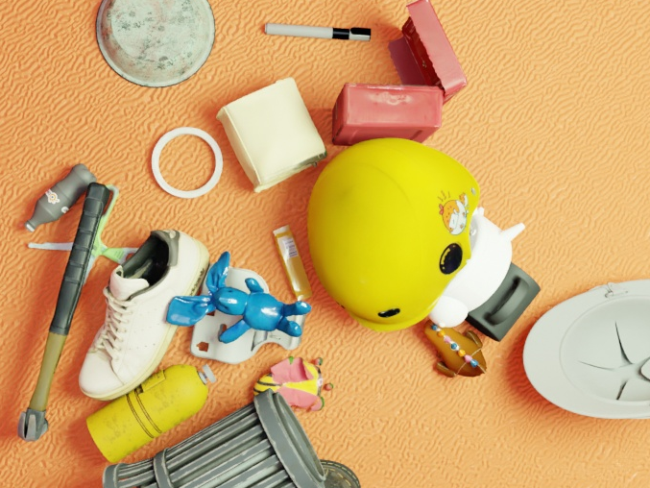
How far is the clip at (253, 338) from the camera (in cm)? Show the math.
Opposite edges: (191, 336), (300, 336)
Physical size across the line of sight: about 14.3 cm
Apparent size = 300 - 191 = 109 px
Focal length: about 880 px
Depth = focal length * physical size / apparent size = 880 * 14.3 / 109 = 115.4 cm
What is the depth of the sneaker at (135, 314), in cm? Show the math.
Opposite edges: (181, 231), (94, 399)
Physical size across the line of sight: about 23.5 cm
Apparent size = sqrt((181 - 94)^2 + (399 - 231)^2) = 189 px
Depth = focal length * physical size / apparent size = 880 * 23.5 / 189 = 109.4 cm
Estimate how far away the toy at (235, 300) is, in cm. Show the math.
Opposite edges: (207, 275), (300, 336)
Physical size across the line of sight: about 13.8 cm
Apparent size = sqrt((300 - 207)^2 + (336 - 275)^2) = 111 px
Depth = focal length * physical size / apparent size = 880 * 13.8 / 111 = 109.4 cm
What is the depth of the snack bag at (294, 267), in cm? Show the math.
Opposite edges: (280, 227), (306, 300)
Physical size across the line of sight: about 10.3 cm
Apparent size = sqrt((306 - 280)^2 + (300 - 227)^2) = 77 px
Depth = focal length * physical size / apparent size = 880 * 10.3 / 77 = 117.7 cm
